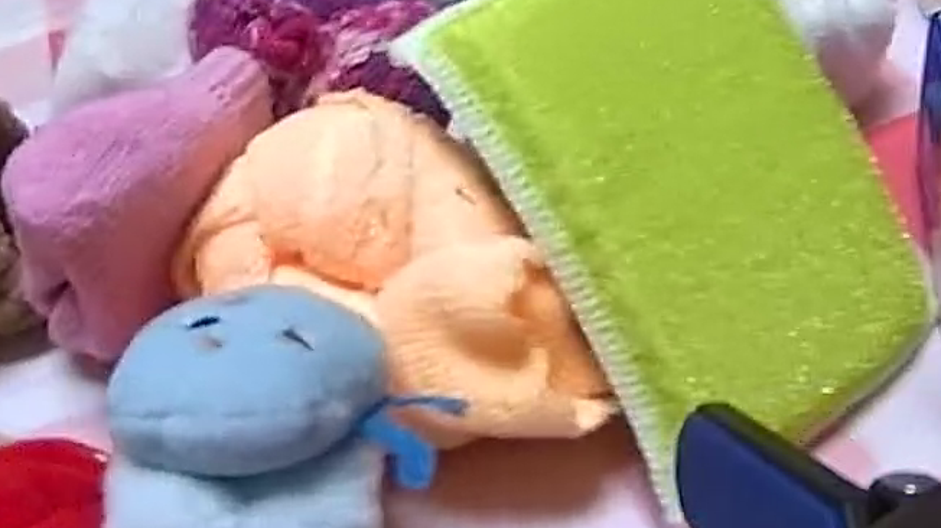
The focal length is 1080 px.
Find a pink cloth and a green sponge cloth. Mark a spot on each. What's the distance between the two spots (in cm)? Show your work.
Pink cloth: at (123, 191), depth ≈ 22.2 cm
Green sponge cloth: at (686, 191), depth ≈ 21.2 cm
Offset across the image ≈ 11.5 cm
Depth offset = 22.2 - 21.2 = 1.0 cm
Distance = √(offset across the image² + depth offset²) = √(11.5² + 1.0²) = 11.5 cm
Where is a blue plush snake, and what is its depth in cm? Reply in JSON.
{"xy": [246, 494], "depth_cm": 16.6}
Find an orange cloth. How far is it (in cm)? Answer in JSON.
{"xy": [383, 248], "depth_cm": 21.6}
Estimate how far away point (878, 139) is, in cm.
28.6
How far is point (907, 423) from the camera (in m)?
0.212
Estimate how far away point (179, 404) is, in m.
0.165
